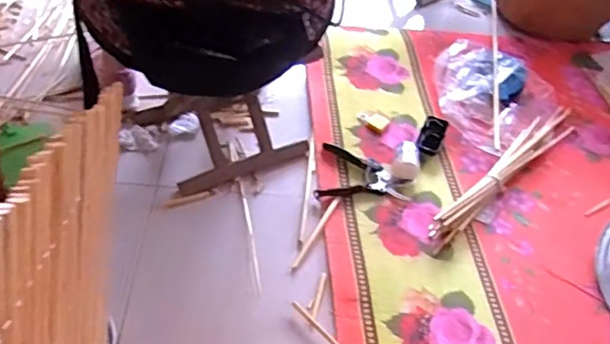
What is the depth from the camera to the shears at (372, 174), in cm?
113.1
